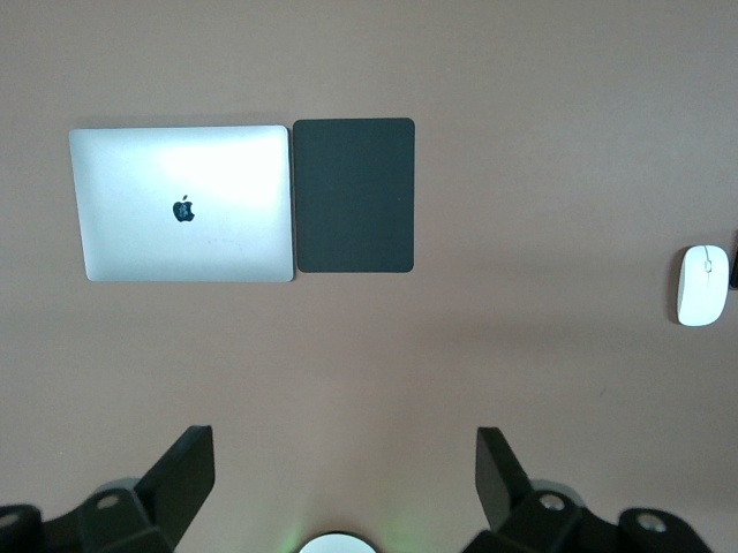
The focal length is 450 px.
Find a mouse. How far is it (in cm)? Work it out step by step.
Position in the image: (702, 285)
Edges: (702, 325), (706, 245)
Apparent size = √((706 − 702)² + (325 − 245)²) = 80 px
Actual size ≈ 11.0 cm
Distance = focal length × actual size / apparent size = 450 × 11.0 / 80 = 61.9 cm
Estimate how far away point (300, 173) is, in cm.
61.0
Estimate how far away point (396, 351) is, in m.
0.652
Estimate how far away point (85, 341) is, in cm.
66.7
